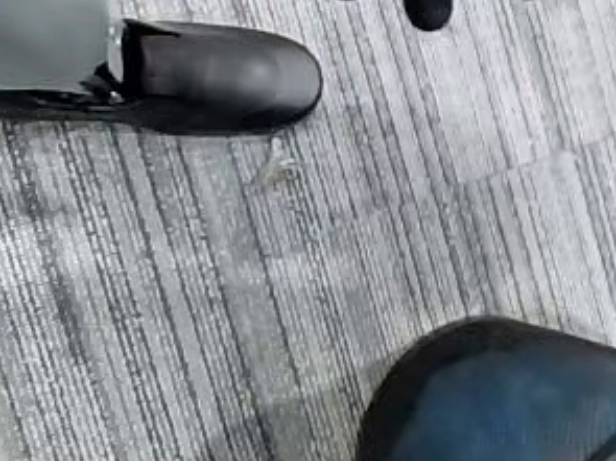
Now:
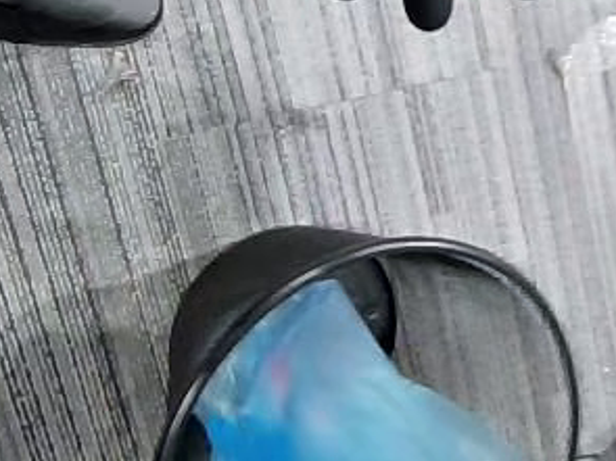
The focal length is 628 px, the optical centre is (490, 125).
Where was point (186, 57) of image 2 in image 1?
[347, 134]
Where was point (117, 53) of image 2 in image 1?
[278, 138]
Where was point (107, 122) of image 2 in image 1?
[270, 213]
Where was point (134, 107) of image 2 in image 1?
[296, 194]
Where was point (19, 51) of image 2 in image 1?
[180, 143]
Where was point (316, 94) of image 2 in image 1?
[481, 164]
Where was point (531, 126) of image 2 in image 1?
out of view
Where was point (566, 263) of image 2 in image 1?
out of view
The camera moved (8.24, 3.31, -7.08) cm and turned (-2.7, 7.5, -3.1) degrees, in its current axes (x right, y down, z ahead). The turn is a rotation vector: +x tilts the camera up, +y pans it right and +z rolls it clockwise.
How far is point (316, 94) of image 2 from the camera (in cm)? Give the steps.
Same point in image 1: (481, 164)
Lens distortion: small
Corrected for the turn = (481, 164) rotated by (2.7, -7.5, 3.1) degrees = (397, 132)
Parallax in x = 397 - 316 = 81 px
Pixels from centre = 397 - 490 = -93 px
Depth = (focal length * move right - pixels from centre * move ahead) / parallax = (628 * 8.24 - (-93) * (-7.08)) / 81 = (5174.72 - 658.44) / 81 = 4516.28 / 81 = 55.8 cm
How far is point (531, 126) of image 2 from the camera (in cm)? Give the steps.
Same point in image 1: out of view, so can't triangulate
Depth by eye ≈ 67.3 cm
